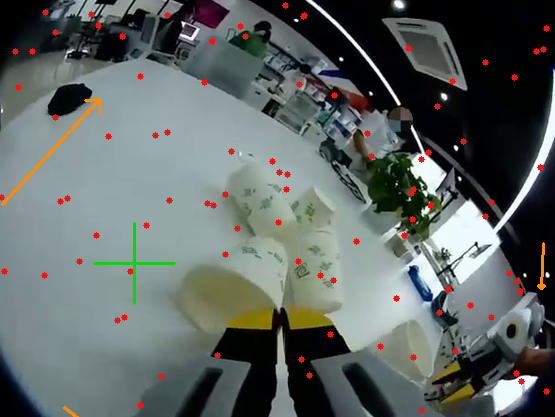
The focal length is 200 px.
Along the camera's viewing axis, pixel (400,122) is 1.37 m out.
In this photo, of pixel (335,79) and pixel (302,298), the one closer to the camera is pixel (302,298).
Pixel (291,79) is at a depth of 3.19 m.
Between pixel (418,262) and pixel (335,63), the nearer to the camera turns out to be pixel (418,262).
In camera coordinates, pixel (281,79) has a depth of 3.36 m.
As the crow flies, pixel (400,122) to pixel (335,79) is 4.08 m.
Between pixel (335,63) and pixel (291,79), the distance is 1.97 m.
